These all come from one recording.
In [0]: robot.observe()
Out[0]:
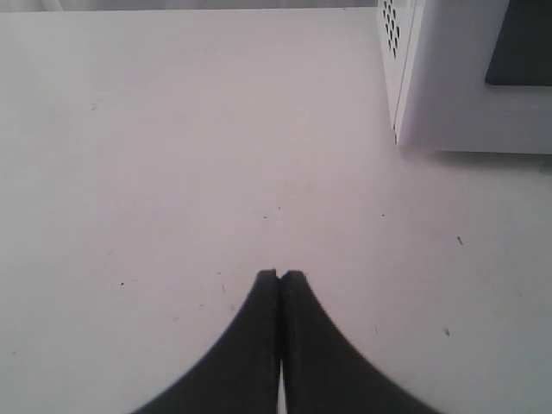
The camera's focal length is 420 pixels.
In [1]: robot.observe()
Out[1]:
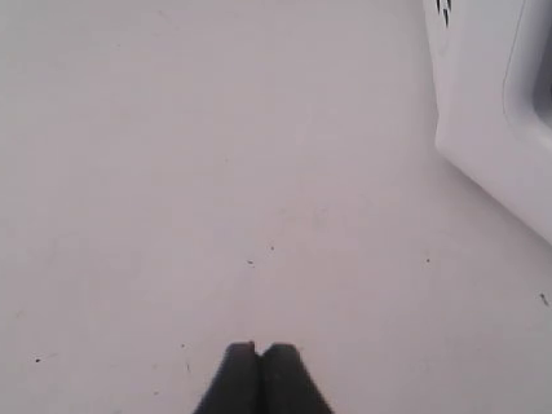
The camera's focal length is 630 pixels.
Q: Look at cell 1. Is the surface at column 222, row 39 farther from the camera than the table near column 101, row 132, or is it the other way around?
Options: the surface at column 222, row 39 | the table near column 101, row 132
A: the surface at column 222, row 39
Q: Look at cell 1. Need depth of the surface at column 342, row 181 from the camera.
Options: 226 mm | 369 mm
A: 369 mm
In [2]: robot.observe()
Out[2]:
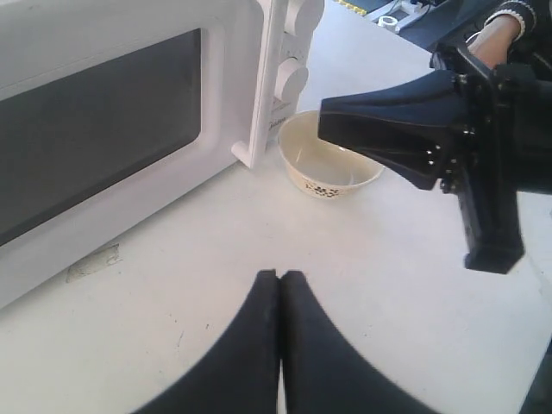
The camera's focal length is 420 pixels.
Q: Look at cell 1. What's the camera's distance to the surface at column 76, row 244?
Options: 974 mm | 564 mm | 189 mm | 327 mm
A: 327 mm
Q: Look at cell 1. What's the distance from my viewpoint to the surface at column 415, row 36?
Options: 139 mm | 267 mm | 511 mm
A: 511 mm
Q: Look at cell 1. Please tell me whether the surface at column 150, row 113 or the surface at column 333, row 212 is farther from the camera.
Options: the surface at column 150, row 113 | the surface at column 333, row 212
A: the surface at column 150, row 113
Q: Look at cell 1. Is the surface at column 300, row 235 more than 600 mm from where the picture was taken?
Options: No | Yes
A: No
